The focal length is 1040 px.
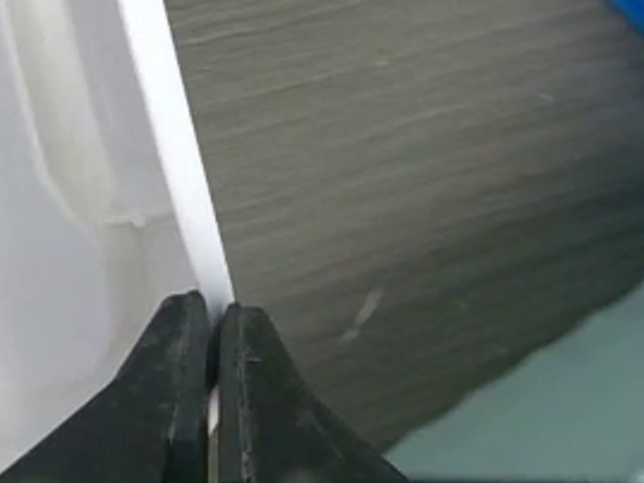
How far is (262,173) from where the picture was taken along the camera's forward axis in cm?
37.9

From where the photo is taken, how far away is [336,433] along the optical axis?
9.3 centimetres

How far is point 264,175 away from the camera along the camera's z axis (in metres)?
0.38

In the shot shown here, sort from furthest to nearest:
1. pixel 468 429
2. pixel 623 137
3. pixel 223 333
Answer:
pixel 623 137
pixel 468 429
pixel 223 333

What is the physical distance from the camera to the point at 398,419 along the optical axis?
0.41 m

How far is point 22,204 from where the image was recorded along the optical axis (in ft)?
0.53

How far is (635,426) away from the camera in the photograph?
307mm

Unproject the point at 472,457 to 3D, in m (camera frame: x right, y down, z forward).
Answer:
(0.049, 0.071, 0.350)

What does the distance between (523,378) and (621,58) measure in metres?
0.14

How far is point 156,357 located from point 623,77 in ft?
1.16

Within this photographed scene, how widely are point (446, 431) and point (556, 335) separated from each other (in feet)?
0.23

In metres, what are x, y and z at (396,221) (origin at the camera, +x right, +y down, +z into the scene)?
(0.027, -0.008, 0.398)

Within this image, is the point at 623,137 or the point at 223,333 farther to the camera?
the point at 623,137

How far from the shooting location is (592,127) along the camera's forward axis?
423mm

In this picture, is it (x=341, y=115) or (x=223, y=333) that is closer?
(x=223, y=333)

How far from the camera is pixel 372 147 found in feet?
1.29

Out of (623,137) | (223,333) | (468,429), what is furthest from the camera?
(623,137)

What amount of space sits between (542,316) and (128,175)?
0.979 feet

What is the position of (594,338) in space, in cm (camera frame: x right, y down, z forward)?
(10.1, 3.6, 39.9)

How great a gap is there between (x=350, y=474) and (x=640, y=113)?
14.80 inches

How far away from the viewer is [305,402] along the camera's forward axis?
3.94 inches

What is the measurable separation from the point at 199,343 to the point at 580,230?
327 millimetres
